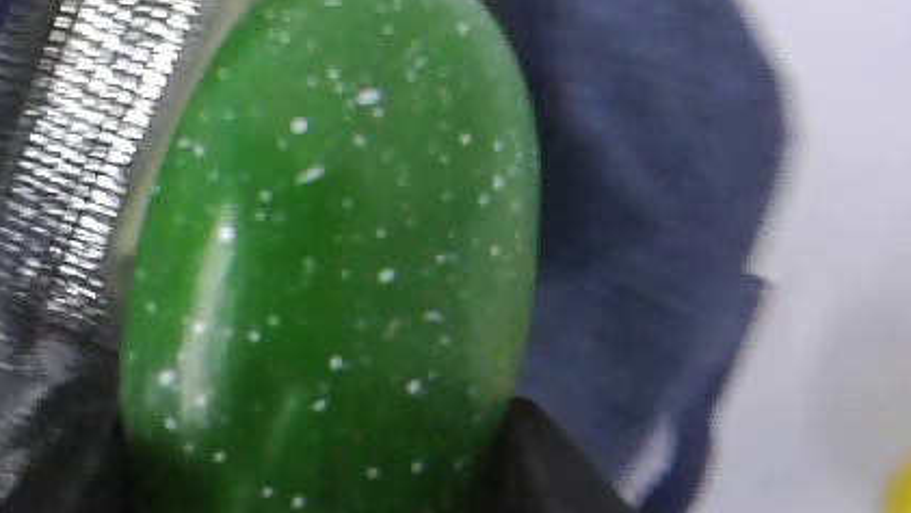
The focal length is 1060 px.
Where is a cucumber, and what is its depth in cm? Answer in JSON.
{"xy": [329, 299], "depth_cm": 9.9}
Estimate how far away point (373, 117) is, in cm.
10.1
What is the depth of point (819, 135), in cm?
25.2
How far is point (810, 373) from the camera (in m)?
0.26
